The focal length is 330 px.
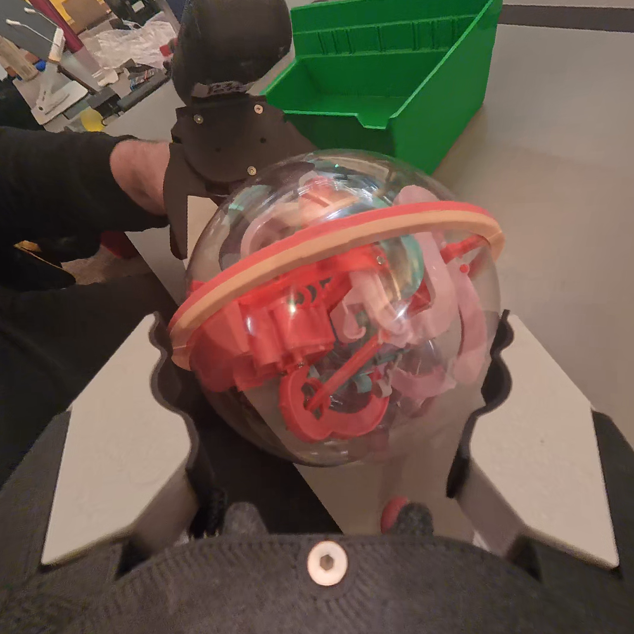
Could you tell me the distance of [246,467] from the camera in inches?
9.88

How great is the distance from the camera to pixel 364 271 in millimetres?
111

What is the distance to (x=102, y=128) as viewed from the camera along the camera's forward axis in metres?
0.823

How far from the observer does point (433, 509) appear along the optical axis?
198 millimetres

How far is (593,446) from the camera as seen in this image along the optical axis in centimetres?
6.8

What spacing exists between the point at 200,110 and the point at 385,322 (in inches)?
7.73

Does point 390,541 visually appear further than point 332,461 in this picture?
No

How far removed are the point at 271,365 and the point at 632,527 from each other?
0.096 m

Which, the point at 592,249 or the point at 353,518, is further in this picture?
the point at 592,249

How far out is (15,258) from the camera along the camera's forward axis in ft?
1.857

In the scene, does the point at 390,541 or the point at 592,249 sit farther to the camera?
the point at 592,249

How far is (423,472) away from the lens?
211 mm

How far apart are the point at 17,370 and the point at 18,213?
159 mm

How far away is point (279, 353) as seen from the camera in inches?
4.50

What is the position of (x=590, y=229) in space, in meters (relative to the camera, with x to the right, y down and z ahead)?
(0.223, -0.069, 0.263)

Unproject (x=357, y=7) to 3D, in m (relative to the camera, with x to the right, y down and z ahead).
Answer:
(0.051, -0.359, 0.408)

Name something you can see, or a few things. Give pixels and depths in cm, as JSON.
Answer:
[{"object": "grey table", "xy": [604, 211], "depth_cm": 26.6}]

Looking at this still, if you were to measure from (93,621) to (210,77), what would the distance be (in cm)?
21.2
